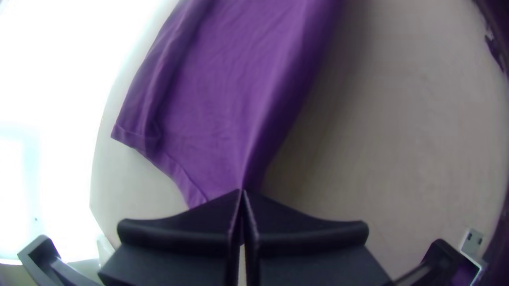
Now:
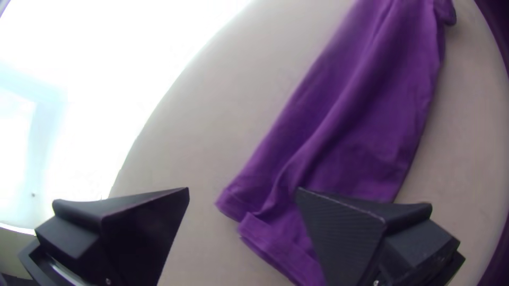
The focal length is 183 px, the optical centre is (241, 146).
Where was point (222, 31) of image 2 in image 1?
[136, 40]
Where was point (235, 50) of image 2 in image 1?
[142, 49]
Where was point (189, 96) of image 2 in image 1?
[121, 92]
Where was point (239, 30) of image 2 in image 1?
[145, 34]
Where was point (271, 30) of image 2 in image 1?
[162, 25]
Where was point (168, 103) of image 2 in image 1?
[111, 104]
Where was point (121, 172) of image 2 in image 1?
[94, 169]
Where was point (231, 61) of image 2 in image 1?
[140, 57]
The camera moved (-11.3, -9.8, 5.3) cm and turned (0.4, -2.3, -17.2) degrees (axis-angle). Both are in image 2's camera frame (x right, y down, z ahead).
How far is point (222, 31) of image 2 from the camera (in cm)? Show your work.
Same point in image 1: (136, 40)
Lens distortion: too large to triangulate
Estimated depth ≈ 27.7 cm
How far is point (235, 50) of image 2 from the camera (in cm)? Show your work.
Same point in image 1: (142, 49)
Lens distortion: too large to triangulate
Estimated depth ≈ 24.9 cm
